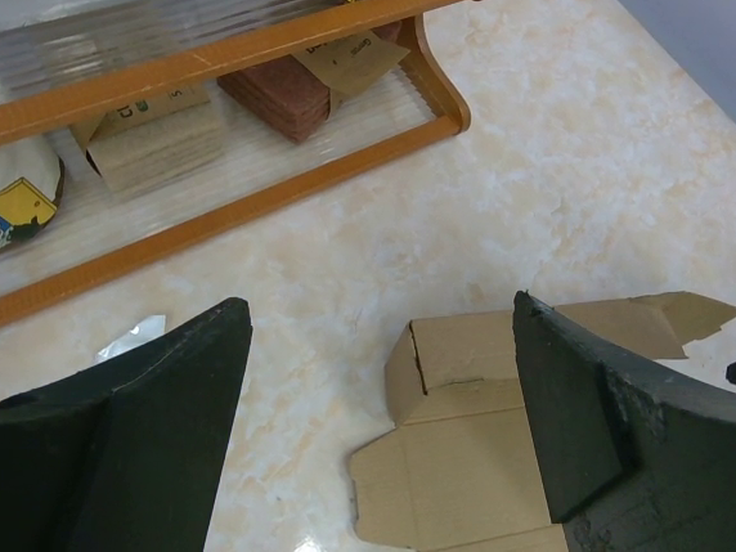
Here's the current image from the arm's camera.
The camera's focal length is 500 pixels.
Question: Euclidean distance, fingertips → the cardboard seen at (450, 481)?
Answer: Roughly 0.298 meters.

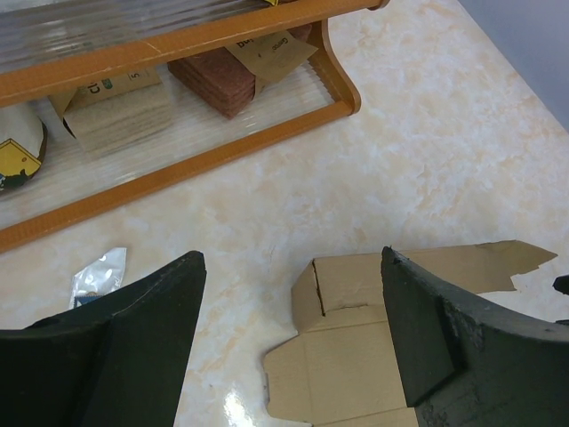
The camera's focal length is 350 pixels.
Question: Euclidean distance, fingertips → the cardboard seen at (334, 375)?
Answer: Roughly 0.270 meters.

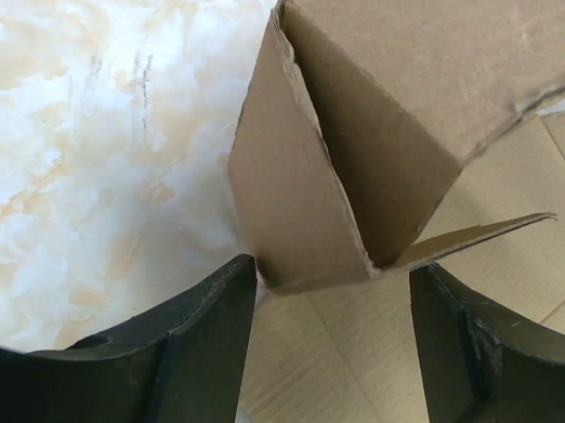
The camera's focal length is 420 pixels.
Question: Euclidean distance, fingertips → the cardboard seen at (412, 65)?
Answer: Roughly 0.092 meters.

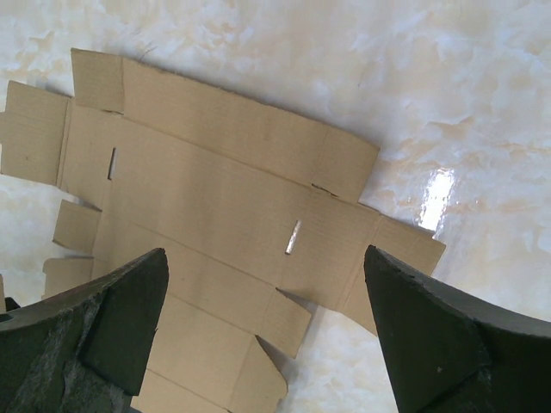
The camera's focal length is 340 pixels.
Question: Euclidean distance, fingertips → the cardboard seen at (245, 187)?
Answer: Roughly 0.133 meters.

